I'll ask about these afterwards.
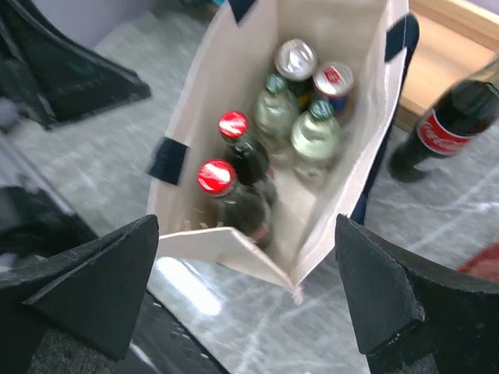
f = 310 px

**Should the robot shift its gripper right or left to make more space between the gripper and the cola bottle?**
left

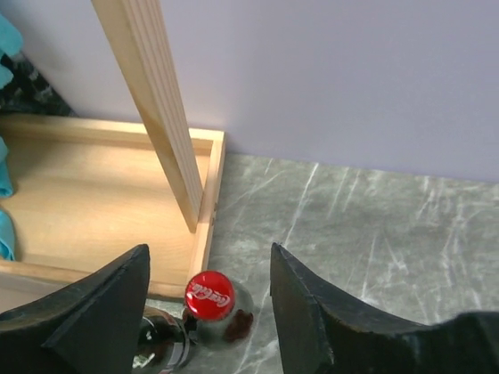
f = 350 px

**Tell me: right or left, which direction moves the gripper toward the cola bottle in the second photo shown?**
left

